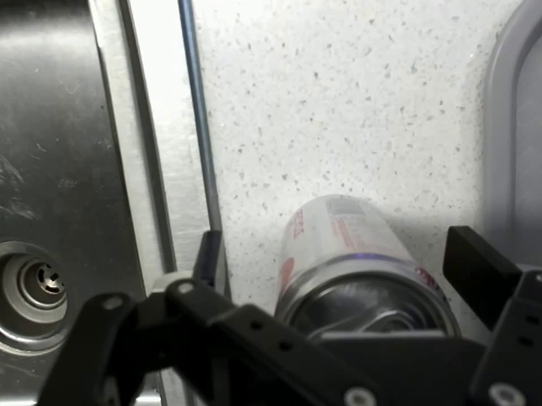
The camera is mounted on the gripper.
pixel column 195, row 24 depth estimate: 0.21 meters.
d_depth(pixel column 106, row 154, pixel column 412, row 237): 0.11 meters.
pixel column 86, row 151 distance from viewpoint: 0.34 meters.
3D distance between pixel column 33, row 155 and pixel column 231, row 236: 0.22 meters.
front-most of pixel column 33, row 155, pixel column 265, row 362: Pixel column 265, row 362.
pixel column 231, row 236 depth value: 0.23 meters.
